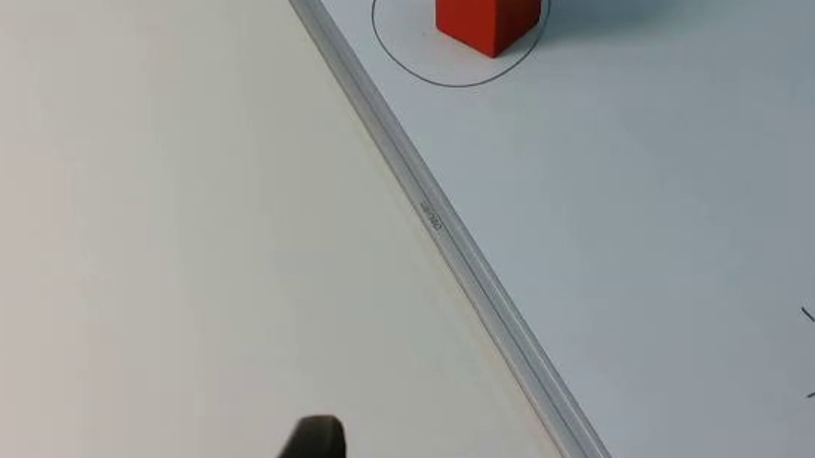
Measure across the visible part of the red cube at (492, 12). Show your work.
True span ≈ 6.7 cm
Edges: (435, 3), (536, 19)
Span in the image = √((536 − 435)² + (19 − 3)²) = 102 px
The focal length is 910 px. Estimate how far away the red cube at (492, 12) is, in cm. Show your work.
Distance = focal length × true span ÷ span in the image = 910 × 6.7 ÷ 102 = 59.8 cm
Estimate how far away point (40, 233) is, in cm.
51.3
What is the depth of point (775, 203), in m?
0.498
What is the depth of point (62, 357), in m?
0.458
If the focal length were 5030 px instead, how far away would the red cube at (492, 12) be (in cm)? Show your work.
Distance = focal length × true span ÷ span in the image = 5030 × 6.7 ÷ 102 = 330.4 cm
